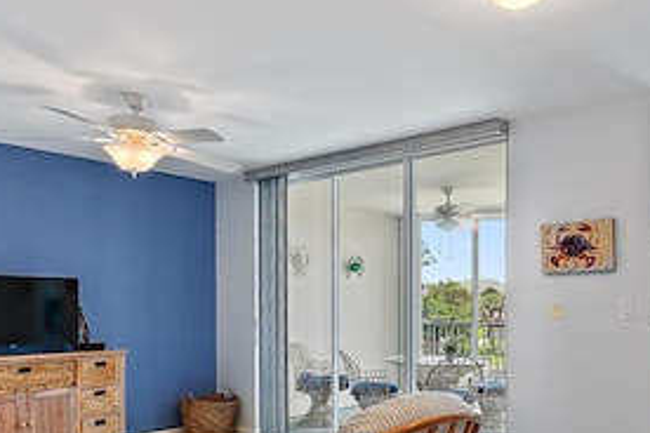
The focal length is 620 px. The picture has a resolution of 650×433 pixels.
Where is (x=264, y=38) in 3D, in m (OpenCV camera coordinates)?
(-0.24, -0.80, 3.15)

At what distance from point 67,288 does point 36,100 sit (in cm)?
161

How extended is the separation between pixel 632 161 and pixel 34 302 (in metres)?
4.32

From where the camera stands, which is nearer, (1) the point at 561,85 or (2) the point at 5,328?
(1) the point at 561,85

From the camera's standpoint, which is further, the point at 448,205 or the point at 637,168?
the point at 448,205

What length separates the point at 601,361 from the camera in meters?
3.50

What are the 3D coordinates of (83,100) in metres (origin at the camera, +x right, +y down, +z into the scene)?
(-1.38, -0.65, 4.12)

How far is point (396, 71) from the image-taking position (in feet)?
11.3

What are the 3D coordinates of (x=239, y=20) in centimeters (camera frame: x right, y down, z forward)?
(-34, -83, 296)

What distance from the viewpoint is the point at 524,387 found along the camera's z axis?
3.87 m

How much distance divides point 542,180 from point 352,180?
1.86 m

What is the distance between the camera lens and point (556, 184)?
3.89 m

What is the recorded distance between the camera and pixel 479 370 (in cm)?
443

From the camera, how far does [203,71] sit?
11.8 ft

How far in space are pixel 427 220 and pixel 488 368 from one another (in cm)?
122

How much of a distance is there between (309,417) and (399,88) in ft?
10.4

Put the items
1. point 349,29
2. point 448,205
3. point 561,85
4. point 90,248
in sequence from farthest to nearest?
point 90,248 → point 448,205 → point 561,85 → point 349,29

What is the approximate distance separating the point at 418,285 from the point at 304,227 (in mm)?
1471

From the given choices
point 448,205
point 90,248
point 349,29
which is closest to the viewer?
point 349,29

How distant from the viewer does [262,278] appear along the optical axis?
5.91m

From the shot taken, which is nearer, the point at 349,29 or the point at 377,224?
the point at 349,29

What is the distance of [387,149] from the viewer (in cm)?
479

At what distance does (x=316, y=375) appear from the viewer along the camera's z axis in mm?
5414
